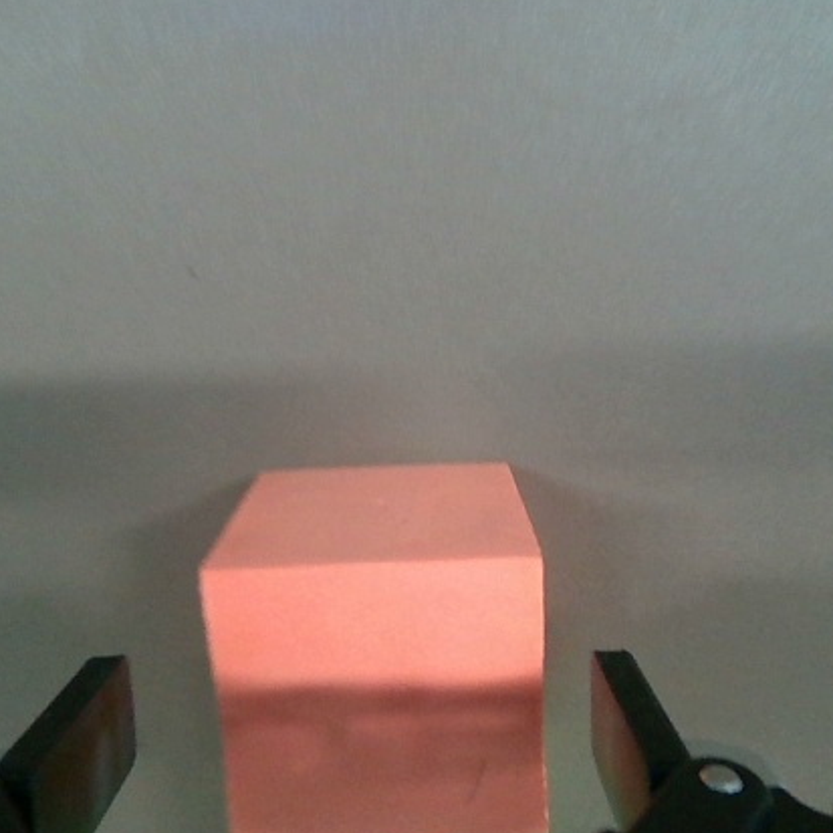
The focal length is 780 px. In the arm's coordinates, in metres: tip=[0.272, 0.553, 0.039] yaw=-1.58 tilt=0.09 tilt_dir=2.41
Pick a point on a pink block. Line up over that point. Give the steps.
Pink block: pixel (374, 593)
Going straight down, the gripper lands at: (364, 664)
Offset right in the picture: about 0.005 m
Offset up in the picture: about 0.027 m
Picture right, in the arm's axes = (cos(yaw), sin(yaw)) = (cos(-1.58), sin(-1.58)) = (-0.009, -1.000)
Picture up, in the arm's axes = (-sin(yaw), cos(yaw)) = (1.000, -0.009)
Move = offset right * picture right + offset up * picture up = 0.005 * (-0.009, -1.000) + 0.027 * (1.000, -0.009) = (0.027, -0.005) m
New position = tip + move = (0.272, 0.553) + (0.027, -0.005) = (0.299, 0.548) m
Length of the move = sqrt(0.027^2 + (-0.005)^2) = 0.027 m
Lined up to begin with (within 0.02 m)? 0.027 >= 0.02, so no
